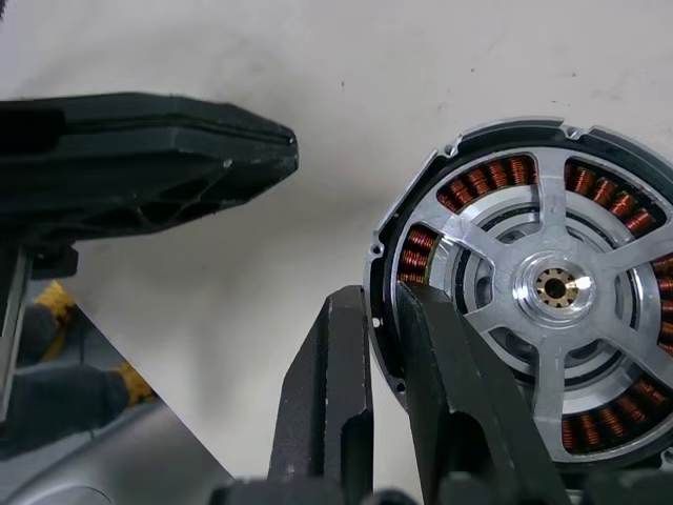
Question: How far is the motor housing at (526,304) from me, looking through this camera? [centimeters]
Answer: Approx. 8.8 cm

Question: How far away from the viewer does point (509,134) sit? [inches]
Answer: Approx. 3.7 in

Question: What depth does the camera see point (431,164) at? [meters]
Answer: Approx. 0.098 m

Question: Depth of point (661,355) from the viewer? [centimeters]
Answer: Approx. 8.5 cm

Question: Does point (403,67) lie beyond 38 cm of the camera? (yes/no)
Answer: No

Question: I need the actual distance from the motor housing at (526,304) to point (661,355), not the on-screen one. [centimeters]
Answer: Approx. 3.0 cm

